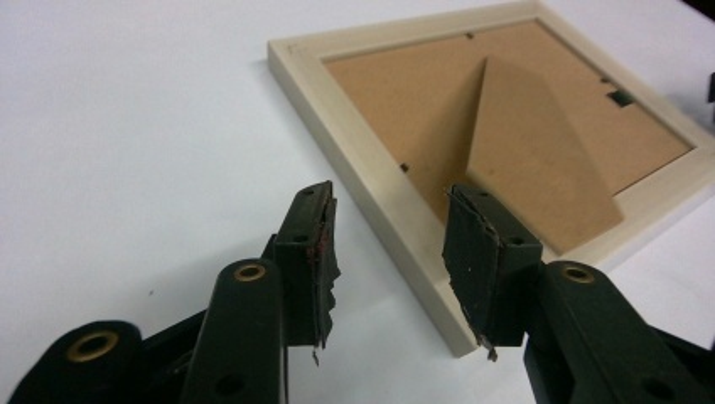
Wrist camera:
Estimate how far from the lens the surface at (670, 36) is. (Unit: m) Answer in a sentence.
Its depth is about 0.371 metres.
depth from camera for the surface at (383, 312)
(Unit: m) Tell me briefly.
0.163 metres from the camera.
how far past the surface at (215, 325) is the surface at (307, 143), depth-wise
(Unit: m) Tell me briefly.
by 0.150 metres
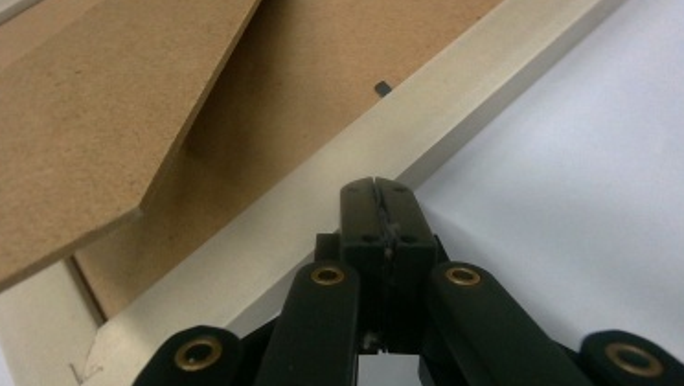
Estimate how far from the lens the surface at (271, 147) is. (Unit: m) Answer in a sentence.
Its depth is about 0.182 metres.
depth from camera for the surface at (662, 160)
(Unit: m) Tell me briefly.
0.137 metres from the camera.
